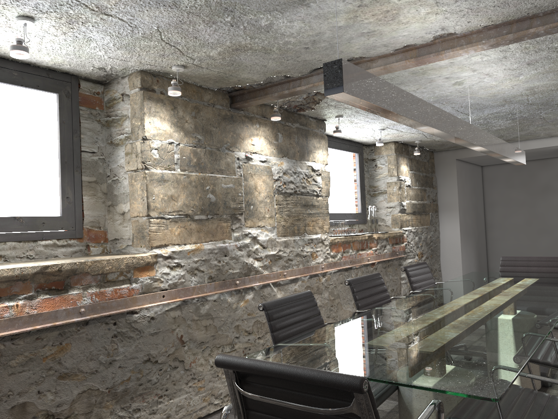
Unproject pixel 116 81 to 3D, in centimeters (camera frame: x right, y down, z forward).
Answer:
(-100, -79, 297)

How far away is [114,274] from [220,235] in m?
0.87

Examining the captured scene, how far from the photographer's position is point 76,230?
9.27 feet

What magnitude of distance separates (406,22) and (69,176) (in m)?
2.02

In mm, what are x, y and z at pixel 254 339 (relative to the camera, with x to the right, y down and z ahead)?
(-174, 935, 3477)

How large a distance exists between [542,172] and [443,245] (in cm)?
203

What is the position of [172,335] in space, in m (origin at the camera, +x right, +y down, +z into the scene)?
(-0.64, 0.75, 2.88)

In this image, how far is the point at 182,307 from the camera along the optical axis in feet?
9.70

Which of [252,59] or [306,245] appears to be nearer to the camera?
[252,59]

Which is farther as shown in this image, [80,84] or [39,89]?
[80,84]

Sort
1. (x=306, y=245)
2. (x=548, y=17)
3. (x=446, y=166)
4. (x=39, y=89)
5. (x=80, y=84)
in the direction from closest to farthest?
(x=548, y=17), (x=39, y=89), (x=80, y=84), (x=306, y=245), (x=446, y=166)

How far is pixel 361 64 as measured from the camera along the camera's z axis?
113 inches

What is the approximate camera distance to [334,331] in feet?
7.23

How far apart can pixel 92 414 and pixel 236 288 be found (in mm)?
1167

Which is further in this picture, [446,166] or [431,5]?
[446,166]

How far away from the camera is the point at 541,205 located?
7.27 meters

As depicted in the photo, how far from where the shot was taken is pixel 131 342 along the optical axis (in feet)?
8.70

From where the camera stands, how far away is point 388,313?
8.40 ft

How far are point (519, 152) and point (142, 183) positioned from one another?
9.75 ft

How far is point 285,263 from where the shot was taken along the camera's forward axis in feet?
12.6

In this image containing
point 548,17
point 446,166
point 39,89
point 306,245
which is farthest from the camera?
point 446,166

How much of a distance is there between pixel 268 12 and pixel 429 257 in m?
5.00

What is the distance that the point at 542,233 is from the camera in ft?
23.8
